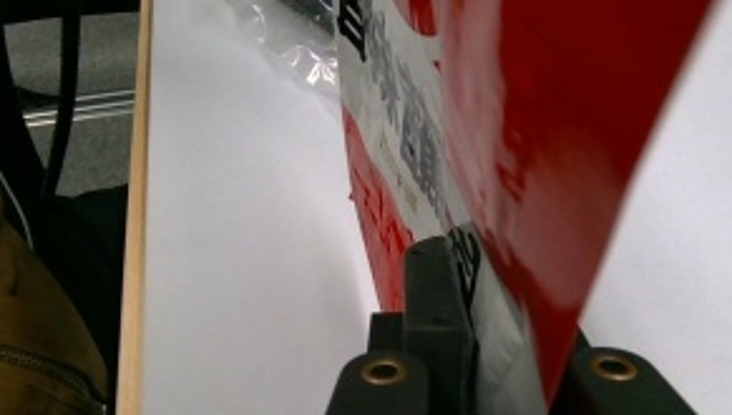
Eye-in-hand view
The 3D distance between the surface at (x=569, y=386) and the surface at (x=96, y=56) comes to 1.624 metres.
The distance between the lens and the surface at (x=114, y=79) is 1.417 metres.
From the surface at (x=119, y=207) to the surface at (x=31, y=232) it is 0.055 metres.
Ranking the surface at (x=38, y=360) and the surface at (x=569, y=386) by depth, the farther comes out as the surface at (x=38, y=360).
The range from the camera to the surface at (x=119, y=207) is 0.409 metres.
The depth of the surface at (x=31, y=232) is 0.379 metres.
